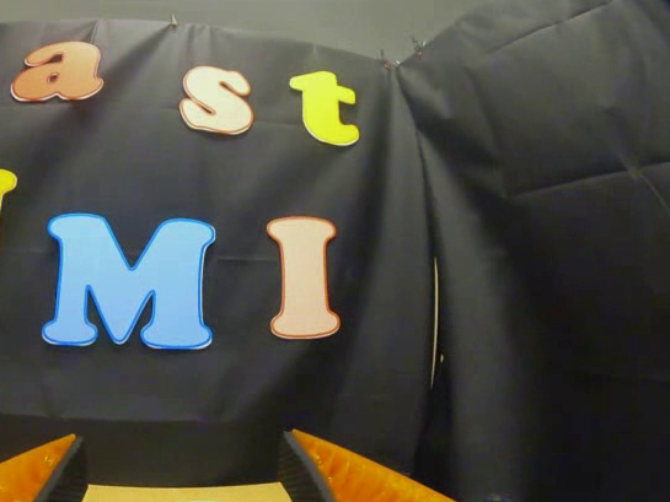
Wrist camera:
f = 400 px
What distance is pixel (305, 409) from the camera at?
The depth is 812 mm.
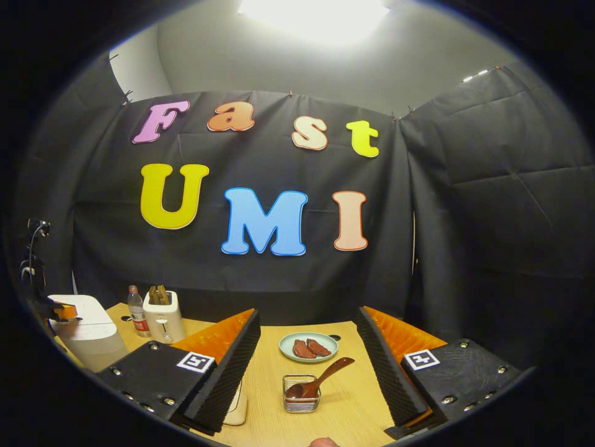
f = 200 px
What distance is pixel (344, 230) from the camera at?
The depth is 858 mm.
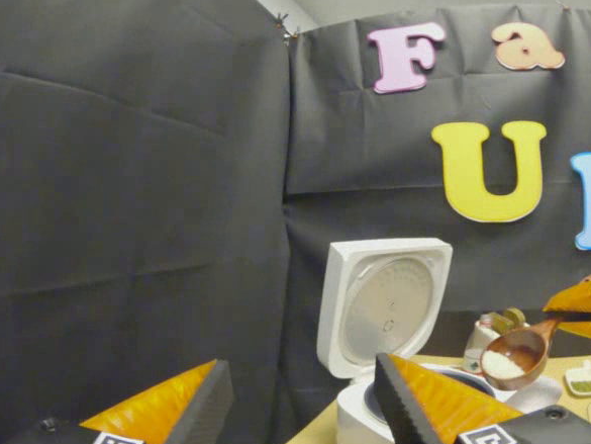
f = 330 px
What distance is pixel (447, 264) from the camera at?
The depth is 536 mm.
